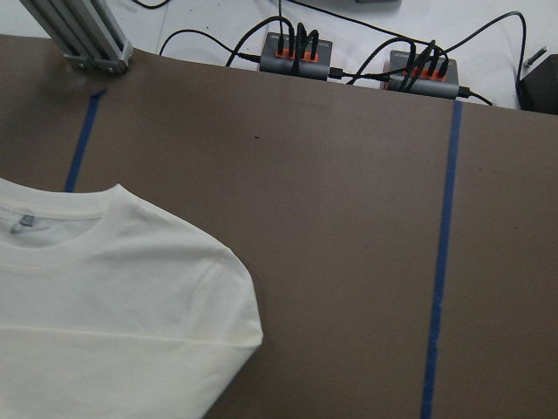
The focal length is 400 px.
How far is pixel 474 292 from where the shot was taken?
0.410 meters

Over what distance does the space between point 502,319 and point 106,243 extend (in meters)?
0.409

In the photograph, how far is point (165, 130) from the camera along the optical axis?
17.42 inches

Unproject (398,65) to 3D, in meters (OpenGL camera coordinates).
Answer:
(0.160, 0.191, -0.542)

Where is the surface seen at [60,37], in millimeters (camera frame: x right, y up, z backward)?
(-221, 171, -404)

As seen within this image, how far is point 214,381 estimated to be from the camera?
0.373 m

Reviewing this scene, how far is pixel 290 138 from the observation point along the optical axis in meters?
0.442

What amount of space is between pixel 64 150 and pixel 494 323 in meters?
0.484

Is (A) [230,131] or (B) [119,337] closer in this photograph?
(B) [119,337]

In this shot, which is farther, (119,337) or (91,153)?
(91,153)

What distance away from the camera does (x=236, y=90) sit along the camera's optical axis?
1.486 ft

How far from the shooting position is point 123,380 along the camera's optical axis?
38.9cm

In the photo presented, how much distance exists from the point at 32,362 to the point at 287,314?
251mm

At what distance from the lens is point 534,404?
1.273ft

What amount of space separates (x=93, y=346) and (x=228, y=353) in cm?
13.5

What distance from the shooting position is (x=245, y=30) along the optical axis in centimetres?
58.1

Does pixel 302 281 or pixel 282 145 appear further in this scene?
pixel 282 145

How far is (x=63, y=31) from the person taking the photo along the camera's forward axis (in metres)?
0.391

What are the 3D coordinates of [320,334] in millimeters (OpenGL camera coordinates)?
(40, -126, -401)

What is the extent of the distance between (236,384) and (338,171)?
24.0cm

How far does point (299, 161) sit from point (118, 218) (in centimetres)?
20.0
